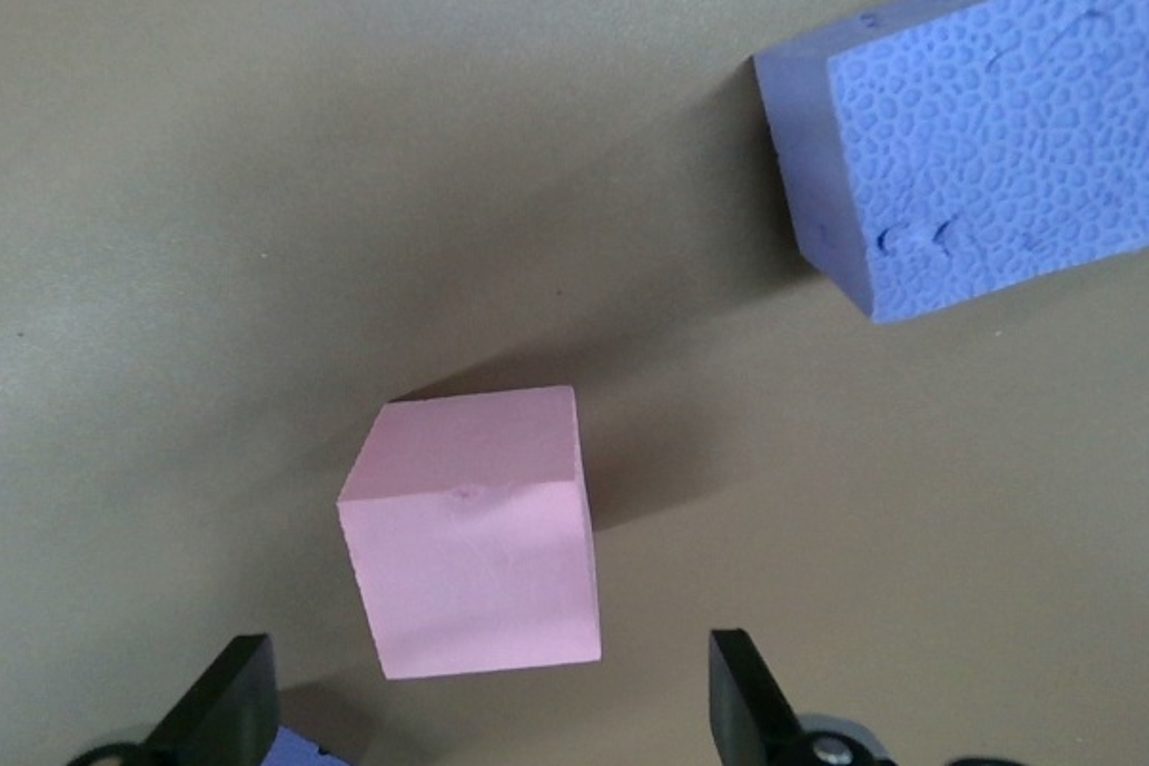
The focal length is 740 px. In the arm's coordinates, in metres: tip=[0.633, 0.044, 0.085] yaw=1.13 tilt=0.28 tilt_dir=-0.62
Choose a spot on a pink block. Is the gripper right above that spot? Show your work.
Pink block: at (464, 510)
Spot straight below the gripper: (504, 564)
Gap right in the image ≈ -0.009 m
Gap up in the image ≈ 0.016 m
Image right, in the arm's axes = (cos(yaw), sin(yaw)) = (cos(1.13), sin(1.13)) = (0.427, 0.904)
Image up, in the arm's axes = (-sin(yaw), cos(yaw)) = (-0.904, 0.427)
Move = gap right × image right + gap up × image up = -0.009 × (0.427, 0.904) + 0.016 × (-0.904, 0.427) = (-0.018, -0.001) m
Target = tip + move = (0.633, 0.044) + (-0.018, -0.001) = (0.615, 0.043) m
Distance to move = √((-0.018)² + (-0.001)²) = 0.018 m
Lined up (within 0.02 m)? 0.018 < 0.02, so yes
